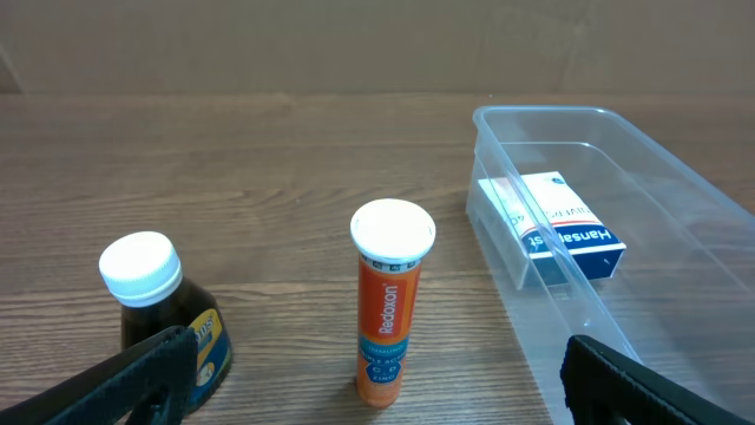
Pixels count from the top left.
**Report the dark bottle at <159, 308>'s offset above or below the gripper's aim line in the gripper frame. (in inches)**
The up/down offset of the dark bottle at <159, 308> from the tool axis, in the tool frame, is 1.8 in down.

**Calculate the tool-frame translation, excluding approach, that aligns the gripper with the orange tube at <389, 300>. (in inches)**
To center the orange tube at <389, 300> on the tool axis, the gripper moves 0.2 in right and 1.1 in down.

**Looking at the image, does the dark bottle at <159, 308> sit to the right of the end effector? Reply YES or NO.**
NO.

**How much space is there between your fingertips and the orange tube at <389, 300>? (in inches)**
The fingertips are 2.3 in from the orange tube at <389, 300>.

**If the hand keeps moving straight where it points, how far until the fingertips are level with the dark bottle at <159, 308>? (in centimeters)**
Roughly 6.8 cm ahead of the tips.

